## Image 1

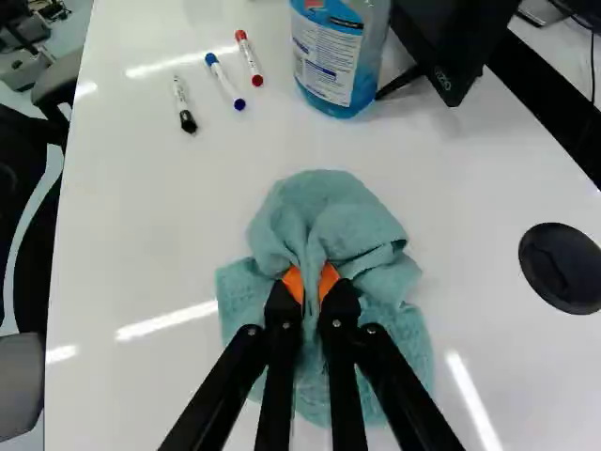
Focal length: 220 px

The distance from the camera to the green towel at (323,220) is 17 cm.
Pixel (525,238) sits 22 cm from the camera.
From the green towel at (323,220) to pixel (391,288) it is 8 cm.
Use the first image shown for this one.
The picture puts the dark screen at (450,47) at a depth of 21 cm.
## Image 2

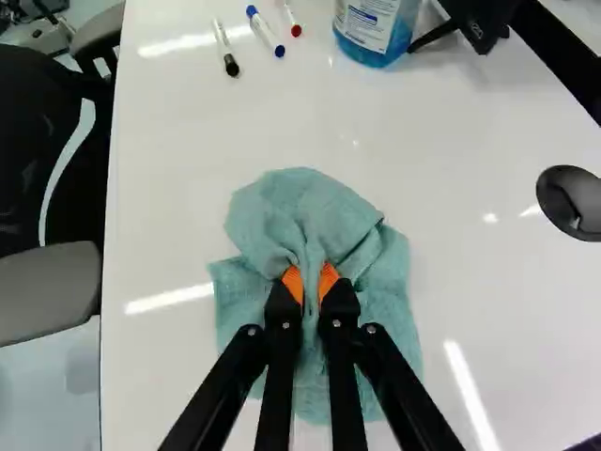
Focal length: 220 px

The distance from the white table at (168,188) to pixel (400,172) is 26 cm.
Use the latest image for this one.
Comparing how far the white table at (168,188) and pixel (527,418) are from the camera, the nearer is pixel (527,418).
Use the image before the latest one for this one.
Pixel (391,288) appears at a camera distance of 18 cm.
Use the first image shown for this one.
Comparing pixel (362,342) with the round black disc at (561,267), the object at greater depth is the round black disc at (561,267).
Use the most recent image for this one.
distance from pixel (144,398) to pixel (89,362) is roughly 110 cm
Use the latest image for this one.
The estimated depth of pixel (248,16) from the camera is 35 cm.
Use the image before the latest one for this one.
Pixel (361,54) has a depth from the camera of 22 cm.
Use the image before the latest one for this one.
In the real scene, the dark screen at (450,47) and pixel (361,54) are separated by 9 cm, point to point.
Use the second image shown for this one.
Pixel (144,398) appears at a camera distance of 19 cm.
